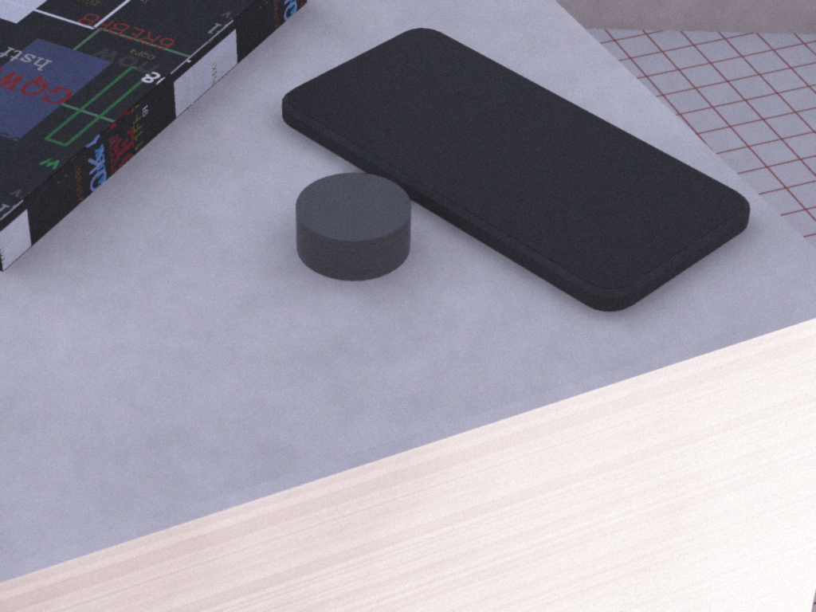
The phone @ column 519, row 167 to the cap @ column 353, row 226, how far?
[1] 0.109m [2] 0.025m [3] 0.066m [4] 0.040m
3

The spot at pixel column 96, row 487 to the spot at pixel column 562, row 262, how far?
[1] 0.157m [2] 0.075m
1

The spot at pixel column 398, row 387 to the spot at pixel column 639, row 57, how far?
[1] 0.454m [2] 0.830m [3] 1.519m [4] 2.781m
4

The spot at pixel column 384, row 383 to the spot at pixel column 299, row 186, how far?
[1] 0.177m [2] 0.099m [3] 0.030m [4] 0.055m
2

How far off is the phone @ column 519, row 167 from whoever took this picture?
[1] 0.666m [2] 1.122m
1

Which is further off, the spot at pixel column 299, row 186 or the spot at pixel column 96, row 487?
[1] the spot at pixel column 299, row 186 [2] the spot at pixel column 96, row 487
1

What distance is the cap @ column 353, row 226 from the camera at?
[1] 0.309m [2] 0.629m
2

